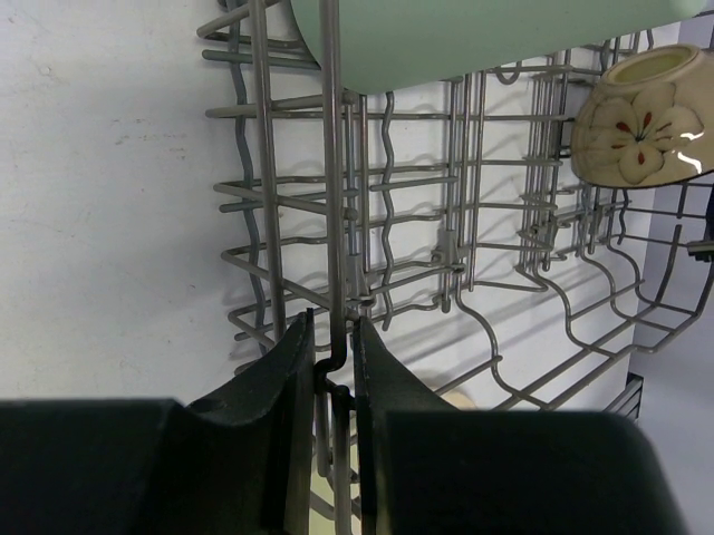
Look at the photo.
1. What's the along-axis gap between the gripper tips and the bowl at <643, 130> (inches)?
6.8 inches.
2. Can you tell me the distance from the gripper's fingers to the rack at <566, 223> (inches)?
12.4 inches.
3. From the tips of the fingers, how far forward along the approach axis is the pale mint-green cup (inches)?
3.3 inches.
